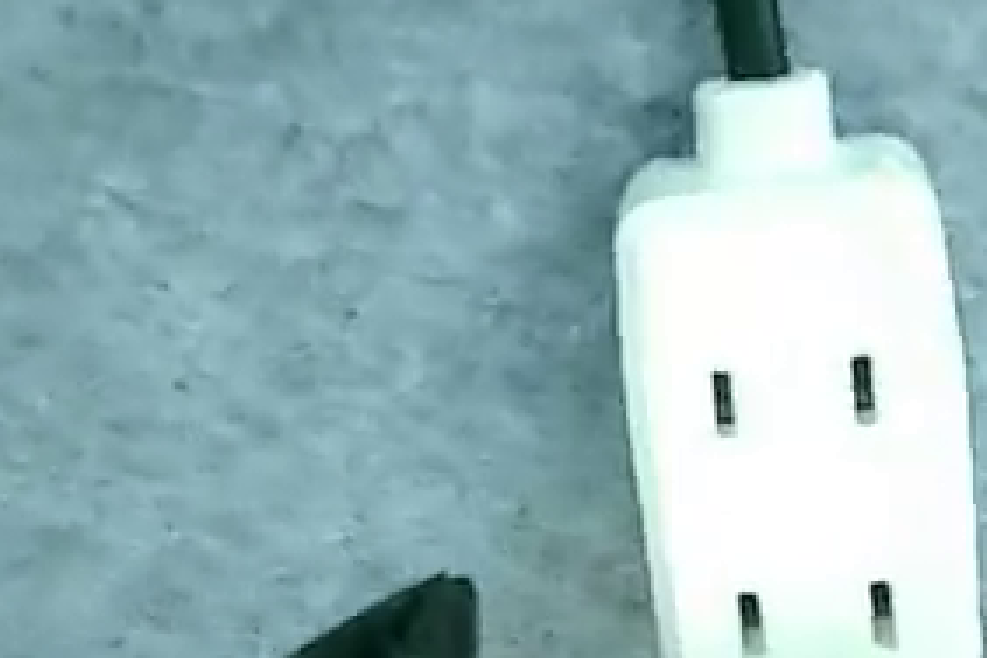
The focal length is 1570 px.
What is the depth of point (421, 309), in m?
0.164
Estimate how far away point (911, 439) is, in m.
0.140
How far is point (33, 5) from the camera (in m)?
0.151
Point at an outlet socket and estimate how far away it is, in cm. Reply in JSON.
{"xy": [799, 341], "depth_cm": 13.8}
